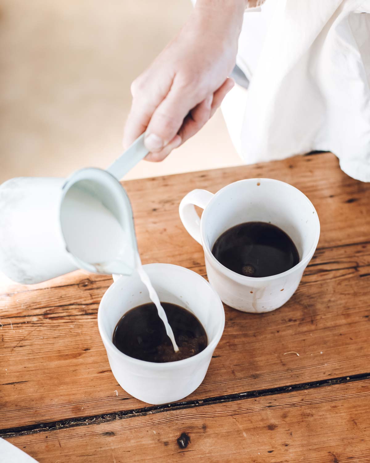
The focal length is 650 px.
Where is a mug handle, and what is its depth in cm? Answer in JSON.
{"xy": [191, 212], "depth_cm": 52.2}
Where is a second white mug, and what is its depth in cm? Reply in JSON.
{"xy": [251, 210], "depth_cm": 52.9}
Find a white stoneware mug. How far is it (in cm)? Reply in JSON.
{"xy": [167, 291], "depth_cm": 48.7}
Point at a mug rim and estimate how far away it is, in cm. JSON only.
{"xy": [162, 364], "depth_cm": 41.6}
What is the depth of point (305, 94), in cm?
62.4
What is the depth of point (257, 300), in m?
0.49
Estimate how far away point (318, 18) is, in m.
0.54
